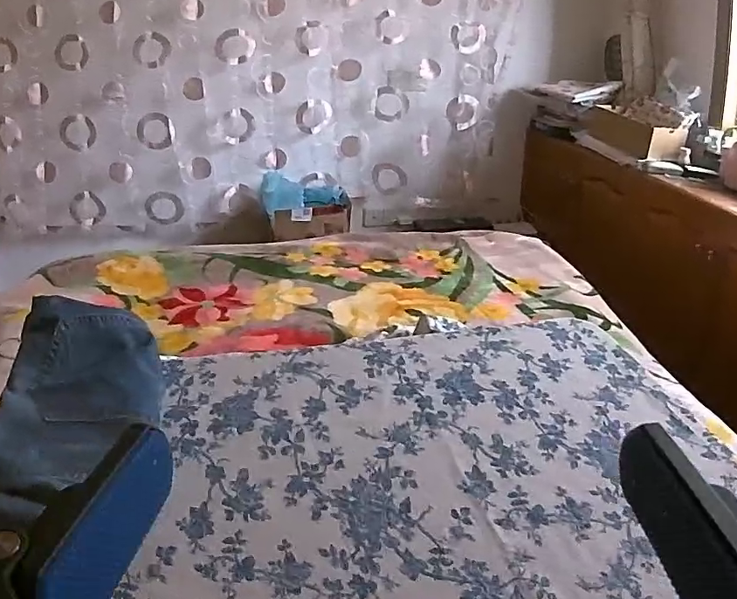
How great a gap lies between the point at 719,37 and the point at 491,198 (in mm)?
1227

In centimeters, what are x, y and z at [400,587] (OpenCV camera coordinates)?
(1.9, 19.2, 32.3)

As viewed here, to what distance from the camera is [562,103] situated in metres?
2.013

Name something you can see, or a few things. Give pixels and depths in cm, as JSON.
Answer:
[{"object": "flowered blanket", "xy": [278, 296], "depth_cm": 122.1}, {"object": "blue-flowered sheet", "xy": [408, 523], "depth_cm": 37.4}]

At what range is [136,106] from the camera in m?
1.800

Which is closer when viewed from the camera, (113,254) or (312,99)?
(113,254)

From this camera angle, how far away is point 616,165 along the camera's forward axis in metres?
1.745

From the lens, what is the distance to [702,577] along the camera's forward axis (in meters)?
0.074

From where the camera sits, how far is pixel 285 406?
49.4 centimetres

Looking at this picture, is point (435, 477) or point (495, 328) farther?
point (495, 328)

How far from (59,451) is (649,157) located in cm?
189.6

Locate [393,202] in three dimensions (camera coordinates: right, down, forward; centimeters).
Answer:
(10.3, -40.6, 222.7)

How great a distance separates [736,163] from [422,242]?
1.121 metres

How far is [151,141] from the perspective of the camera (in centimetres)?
187.3

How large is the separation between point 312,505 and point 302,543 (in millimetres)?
37

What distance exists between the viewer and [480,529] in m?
0.368

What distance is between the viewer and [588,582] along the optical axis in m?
0.317
